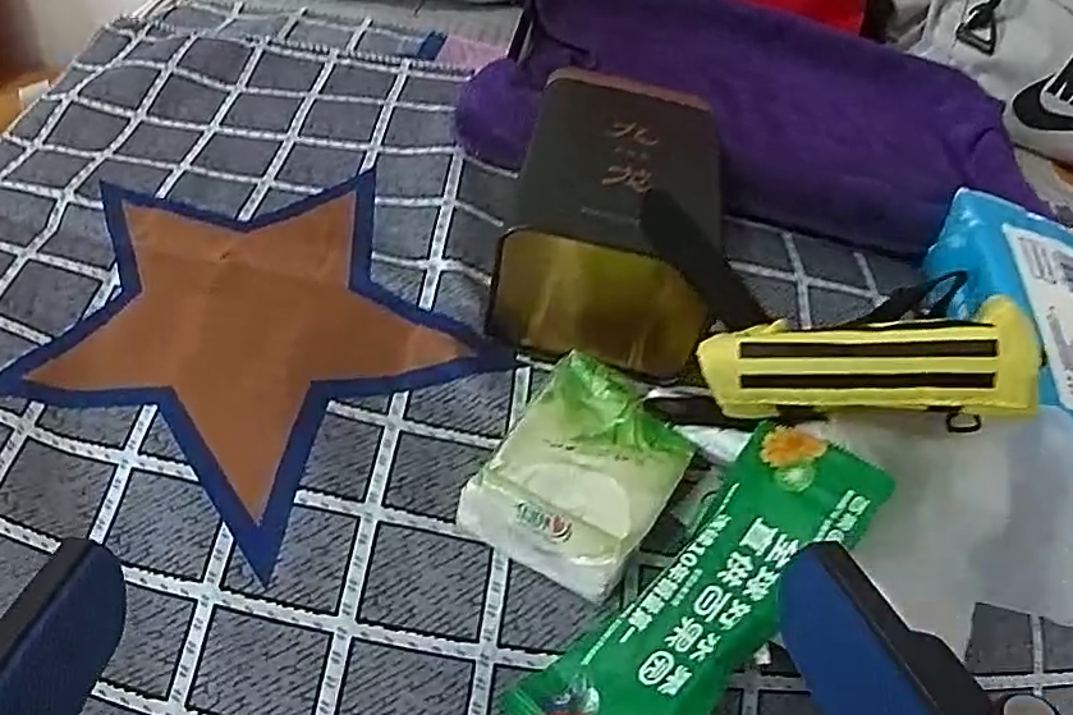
To stop the green sachet at (704, 632) from being pushed sideways into the yellow striped pouch, which side of the green sachet at (704, 632) should a stopper go on, right or left, as the camera sees it? right
Is pulling the yellow striped pouch to the left in the photo a way to move it away from the blue tissue pack at (1062, 319)? yes
Shifting the small green tissue pack at (576, 491) which way, left or right in the camera view, would widen the horizontal gap between it and the blue tissue pack at (1062, 319)? left
A graduated filter darkens the photo progressively toward its top edge. Which of the yellow striped pouch or the small green tissue pack at (576, 491) gets darkened more? the yellow striped pouch
